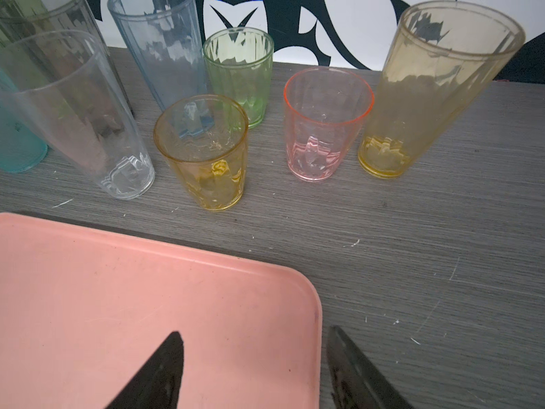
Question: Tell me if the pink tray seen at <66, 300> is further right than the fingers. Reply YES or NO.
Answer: NO

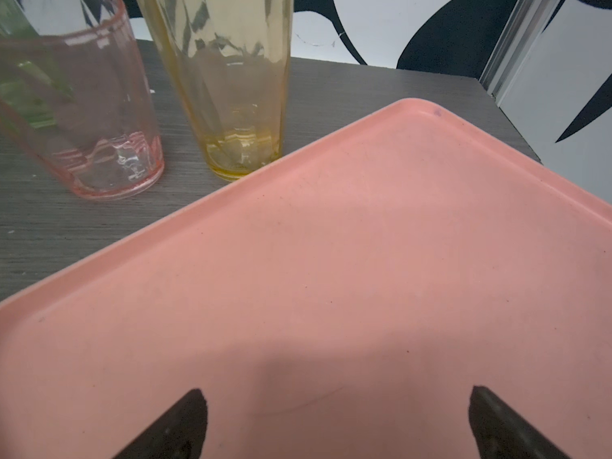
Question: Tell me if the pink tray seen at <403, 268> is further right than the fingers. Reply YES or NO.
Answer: YES

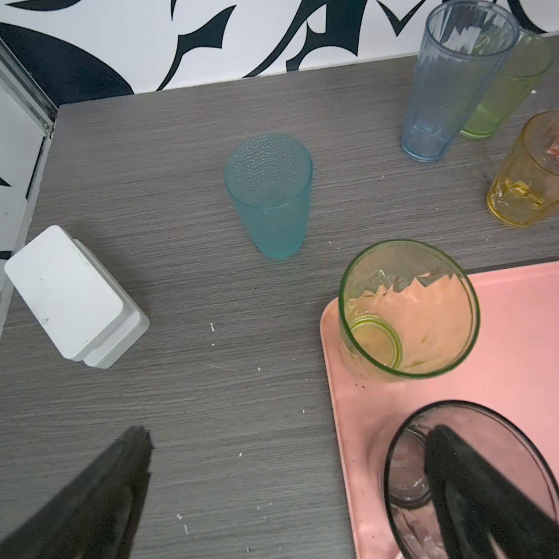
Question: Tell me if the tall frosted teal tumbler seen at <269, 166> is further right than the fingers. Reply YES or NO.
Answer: NO

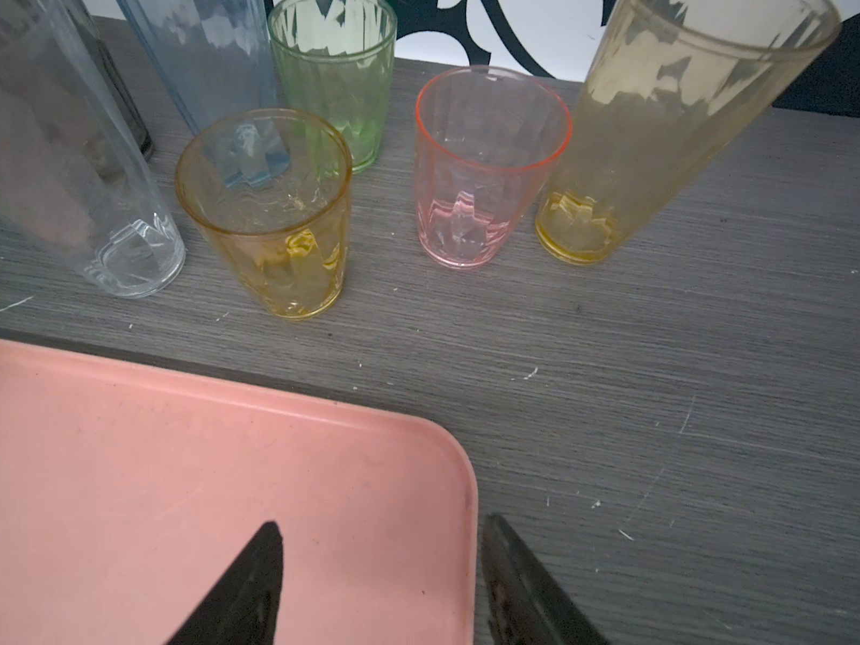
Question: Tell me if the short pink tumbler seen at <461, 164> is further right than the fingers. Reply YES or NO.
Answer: YES

